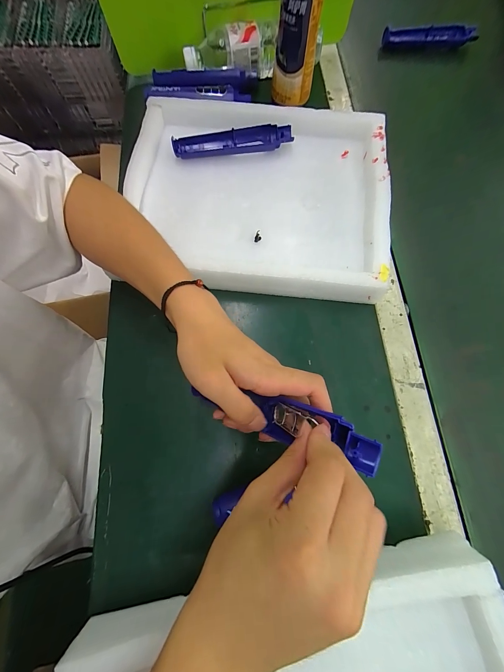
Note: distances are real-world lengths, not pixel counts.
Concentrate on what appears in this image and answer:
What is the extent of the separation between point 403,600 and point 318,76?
717 mm

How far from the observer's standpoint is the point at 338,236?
350 mm

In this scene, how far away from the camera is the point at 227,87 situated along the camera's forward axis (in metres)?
0.428

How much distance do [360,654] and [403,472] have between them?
15.6 cm

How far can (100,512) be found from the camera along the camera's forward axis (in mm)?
278

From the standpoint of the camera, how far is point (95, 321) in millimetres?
557

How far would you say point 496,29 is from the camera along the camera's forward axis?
50.6 centimetres

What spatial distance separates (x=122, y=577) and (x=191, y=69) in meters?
0.707

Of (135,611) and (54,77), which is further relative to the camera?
(54,77)

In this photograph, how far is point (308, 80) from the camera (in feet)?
1.354

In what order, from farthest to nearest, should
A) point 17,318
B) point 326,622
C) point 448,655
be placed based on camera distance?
point 17,318, point 448,655, point 326,622

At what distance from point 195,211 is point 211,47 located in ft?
0.952

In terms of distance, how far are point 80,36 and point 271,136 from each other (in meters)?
0.617

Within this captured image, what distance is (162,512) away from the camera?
0.283 m

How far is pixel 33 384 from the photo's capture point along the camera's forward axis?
341mm

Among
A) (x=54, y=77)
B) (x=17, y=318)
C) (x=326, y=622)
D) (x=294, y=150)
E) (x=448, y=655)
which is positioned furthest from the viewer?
(x=54, y=77)

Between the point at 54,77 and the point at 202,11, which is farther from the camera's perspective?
the point at 54,77

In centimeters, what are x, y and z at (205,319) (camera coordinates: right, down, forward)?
(-4.1, -1.4, 22.8)

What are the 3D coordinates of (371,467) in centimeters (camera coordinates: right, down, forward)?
(8.3, 9.2, 18.3)

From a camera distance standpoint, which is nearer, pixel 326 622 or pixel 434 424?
pixel 326 622

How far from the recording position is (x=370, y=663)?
220mm

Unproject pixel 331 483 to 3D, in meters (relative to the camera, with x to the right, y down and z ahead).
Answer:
(0.044, 0.081, 0.144)

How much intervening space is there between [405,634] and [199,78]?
0.737 metres
